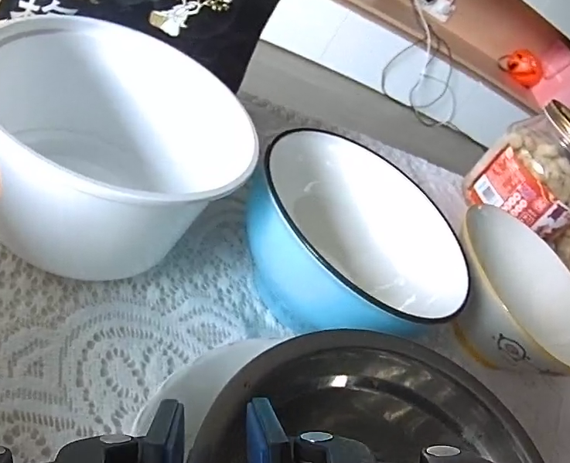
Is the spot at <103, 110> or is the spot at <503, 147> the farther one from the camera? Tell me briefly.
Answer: The spot at <503, 147>.
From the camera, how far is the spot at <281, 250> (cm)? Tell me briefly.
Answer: Roughly 27.9 centimetres from the viewpoint.
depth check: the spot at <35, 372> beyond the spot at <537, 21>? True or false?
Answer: False.
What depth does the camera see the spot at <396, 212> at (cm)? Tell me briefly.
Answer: Roughly 37.3 centimetres.
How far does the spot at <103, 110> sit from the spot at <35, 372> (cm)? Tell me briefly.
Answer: Straight line: 16.2 centimetres.
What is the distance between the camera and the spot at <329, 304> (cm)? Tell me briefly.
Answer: About 27.6 centimetres from the camera.
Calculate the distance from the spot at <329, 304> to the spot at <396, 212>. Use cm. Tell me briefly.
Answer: roughly 12.0 centimetres
